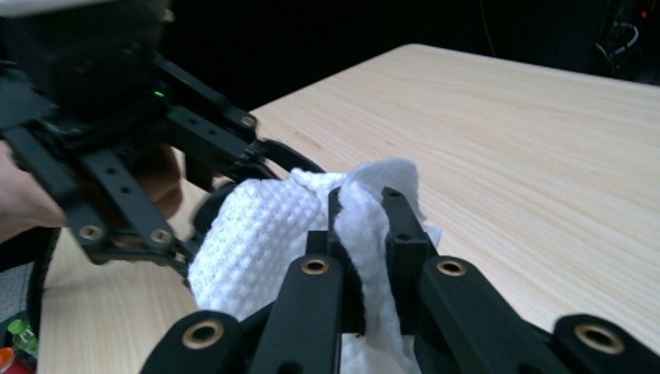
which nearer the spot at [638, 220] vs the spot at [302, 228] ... The spot at [302, 228].
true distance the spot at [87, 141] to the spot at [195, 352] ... 12 cm.
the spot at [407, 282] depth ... 8 cm.
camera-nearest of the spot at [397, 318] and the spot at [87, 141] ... The spot at [397, 318].
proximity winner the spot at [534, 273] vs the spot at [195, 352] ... The spot at [195, 352].
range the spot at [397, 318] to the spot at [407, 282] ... 1 cm.
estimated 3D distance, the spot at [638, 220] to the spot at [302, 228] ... 26 cm.
